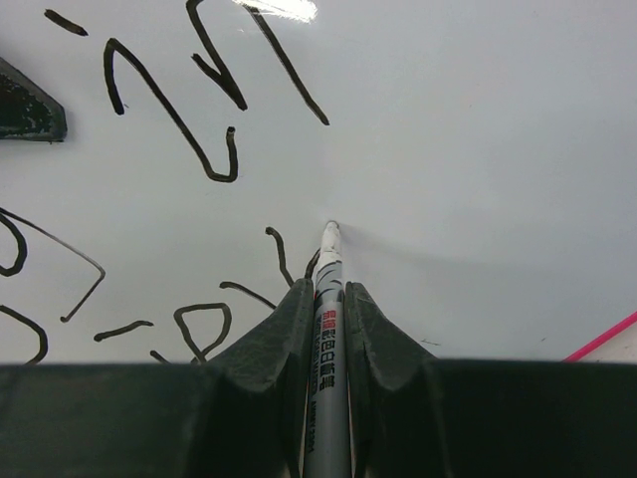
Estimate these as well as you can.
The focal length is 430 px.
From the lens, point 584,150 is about 19.0 cm away.
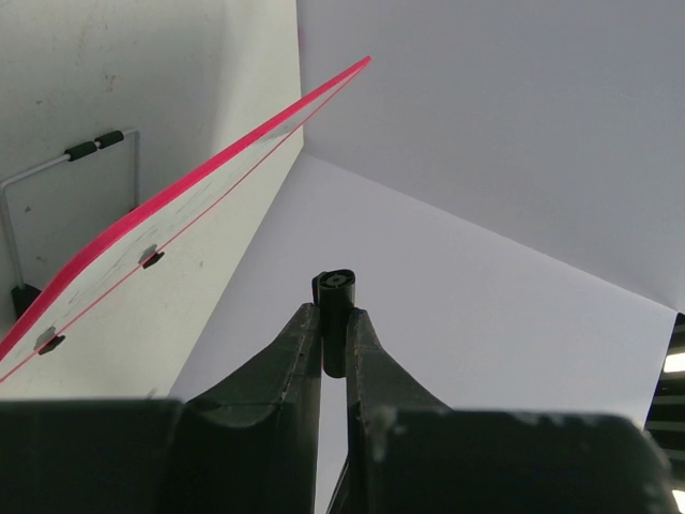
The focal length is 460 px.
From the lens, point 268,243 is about 102.0 cm away.
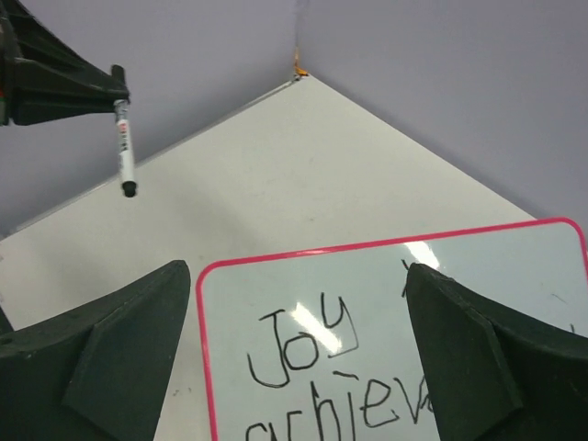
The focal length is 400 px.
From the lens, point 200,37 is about 70.1 cm away.
